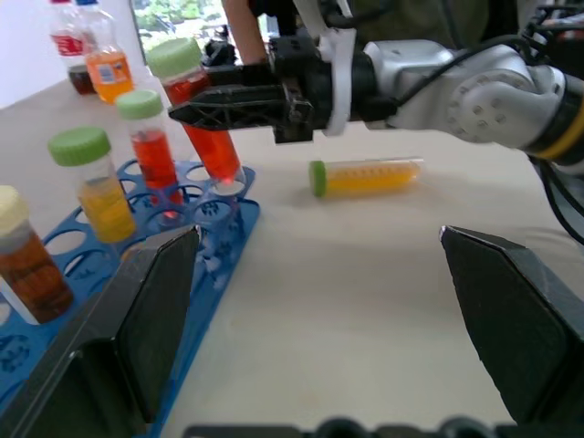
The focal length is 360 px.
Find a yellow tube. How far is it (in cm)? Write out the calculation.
Position in the image: (365, 176)
Opposite edges: (310, 180), (416, 177)
Span in the image = sqrt((416 - 310)**2 + (180 - 177)**2) = 106 px
True span ~ 11.3 cm
Depth = focal length * true span / span in the image = 360 * 11.3 / 106 = 38.4 cm
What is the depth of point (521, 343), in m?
0.068
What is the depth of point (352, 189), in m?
0.381
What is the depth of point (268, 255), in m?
0.325
